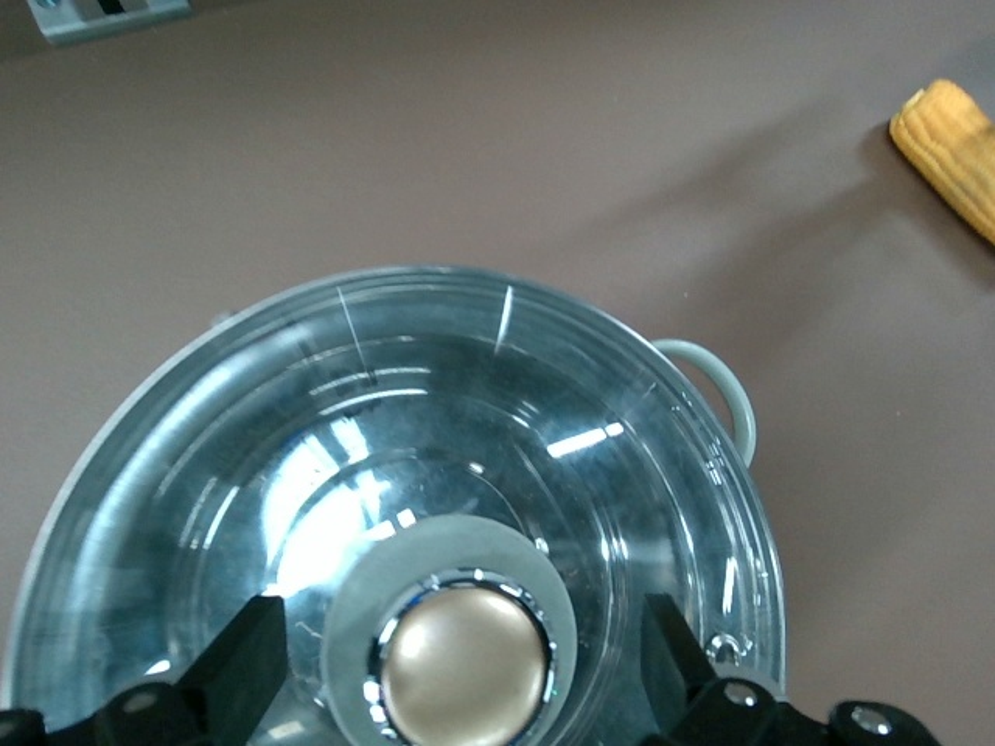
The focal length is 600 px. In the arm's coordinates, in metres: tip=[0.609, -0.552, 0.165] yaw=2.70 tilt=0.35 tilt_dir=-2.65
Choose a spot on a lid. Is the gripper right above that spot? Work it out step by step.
Lid: pixel (322, 443)
Where the gripper would land: (464, 607)
Offset right in the image ≈ -0.044 m
Offset up in the image ≈ 0.051 m
Image right, in the arm's axes = (cos(yaw), sin(yaw)) = (cos(2.70), sin(2.70)) = (-0.904, 0.427)
Image up, in the arm's axes = (-sin(yaw), cos(yaw)) = (-0.427, -0.904)
Move = offset right * image right + offset up * image up = -0.044 * (-0.904, 0.427) + 0.051 * (-0.427, -0.904) = (0.018, -0.065) m
New position = tip + move = (0.609, -0.552) + (0.018, -0.065) = (0.627, -0.617) m
Distance to move = sqrt(0.018^2 + (-0.065)^2) = 0.067 m
Lined up (within 0.02 m)? 0.067 >= 0.02, so no
